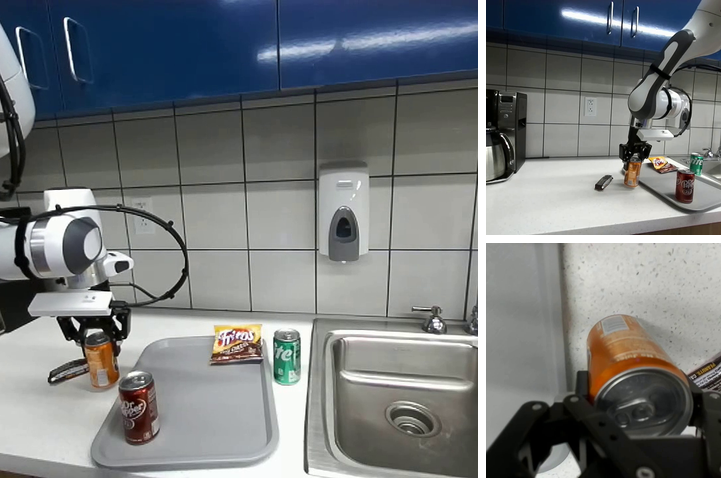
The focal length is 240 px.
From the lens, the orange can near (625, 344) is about 151 millimeters away.
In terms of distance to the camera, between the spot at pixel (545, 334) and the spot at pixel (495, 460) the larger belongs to the spot at pixel (545, 334).
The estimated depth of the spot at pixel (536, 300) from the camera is 205 millimeters.
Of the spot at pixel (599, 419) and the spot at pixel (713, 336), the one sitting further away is the spot at pixel (713, 336).
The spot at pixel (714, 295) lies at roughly 223 millimeters from the camera.
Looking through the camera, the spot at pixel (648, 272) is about 206 millimeters away.
